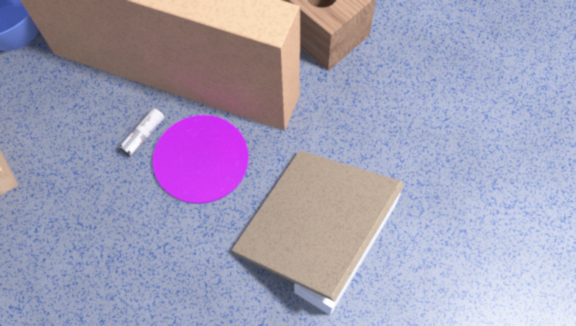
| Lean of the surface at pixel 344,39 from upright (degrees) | 0 deg |
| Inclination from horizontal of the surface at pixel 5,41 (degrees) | 66 deg |
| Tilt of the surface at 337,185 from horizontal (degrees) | 29 deg |
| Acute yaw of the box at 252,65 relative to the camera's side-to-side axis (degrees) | 21 deg |
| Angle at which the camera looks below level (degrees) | 67 deg |
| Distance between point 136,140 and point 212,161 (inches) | 2.9 inches |
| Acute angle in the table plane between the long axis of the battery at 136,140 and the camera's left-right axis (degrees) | 55 deg |
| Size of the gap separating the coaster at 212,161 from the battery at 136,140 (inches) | 0.4 inches |
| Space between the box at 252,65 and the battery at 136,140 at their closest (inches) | 1.0 inches |
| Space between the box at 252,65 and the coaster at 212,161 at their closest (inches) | 0.4 inches |
